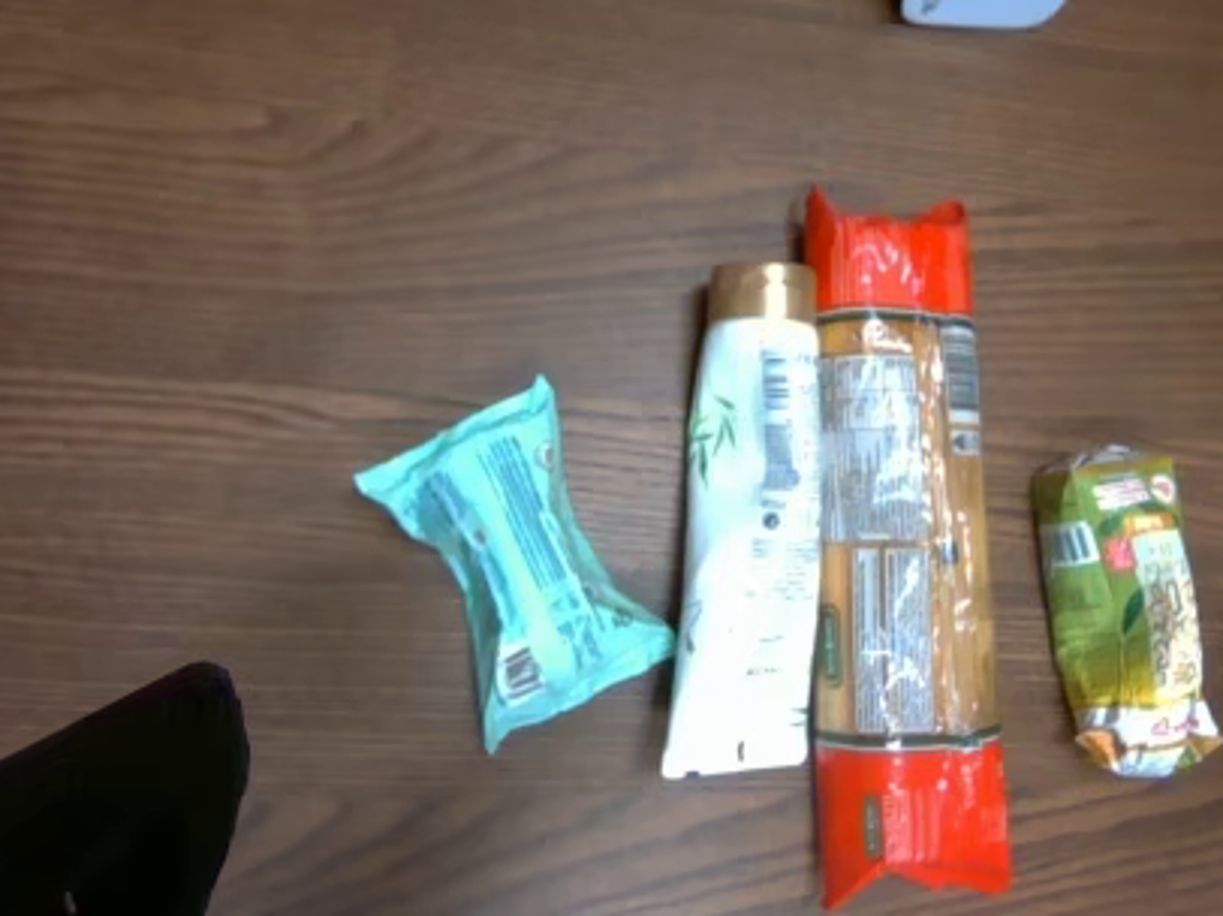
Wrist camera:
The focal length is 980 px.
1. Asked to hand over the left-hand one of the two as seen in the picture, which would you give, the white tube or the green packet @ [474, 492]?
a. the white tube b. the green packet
b
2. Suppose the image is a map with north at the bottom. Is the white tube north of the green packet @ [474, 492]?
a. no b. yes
b
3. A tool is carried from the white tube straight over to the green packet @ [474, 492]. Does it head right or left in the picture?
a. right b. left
b
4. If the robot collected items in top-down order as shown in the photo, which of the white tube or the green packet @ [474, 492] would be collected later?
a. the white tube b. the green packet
a
